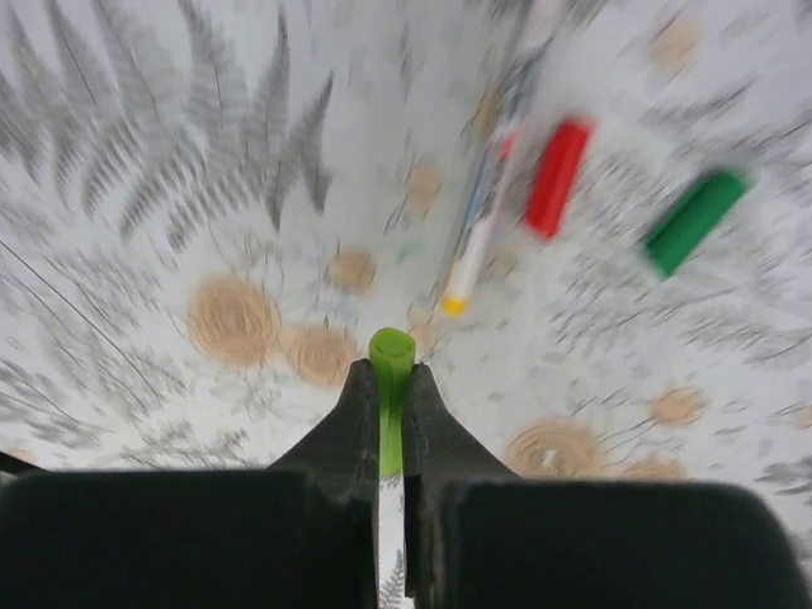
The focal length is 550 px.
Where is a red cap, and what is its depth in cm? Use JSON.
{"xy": [560, 165], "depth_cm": 18.7}
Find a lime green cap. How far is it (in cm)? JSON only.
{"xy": [391, 348], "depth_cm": 13.5}
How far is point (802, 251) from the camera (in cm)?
19.4
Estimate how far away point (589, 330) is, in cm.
21.3
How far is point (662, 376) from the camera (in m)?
0.214
